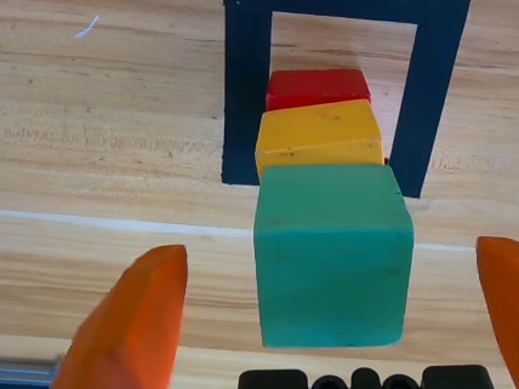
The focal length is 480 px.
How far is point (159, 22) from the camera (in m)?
0.20
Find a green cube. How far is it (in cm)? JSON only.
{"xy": [332, 229], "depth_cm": 11.8}
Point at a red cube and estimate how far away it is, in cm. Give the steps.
Position in the image: (292, 89)
Edge pixels: (268, 91), (365, 81)
Size in pixels = √((365 − 268)² + (91 − 81)²) = 98 px
Actual size ≈ 4.1 cm
Distance from the camera = focal length × actual size ÷ size in pixels = 480 × 4.1 ÷ 98 = 20.1 cm
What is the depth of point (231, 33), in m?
0.20
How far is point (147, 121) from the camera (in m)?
0.23
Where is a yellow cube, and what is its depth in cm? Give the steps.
Position in the image: (337, 132)
Edge pixels: (258, 144), (378, 130)
Size in pixels = √((378 − 258)² + (144 − 130)²) = 121 px
Actual size ≈ 3.9 cm
Distance from the camera = focal length × actual size ÷ size in pixels = 480 × 3.9 ÷ 121 = 15.5 cm
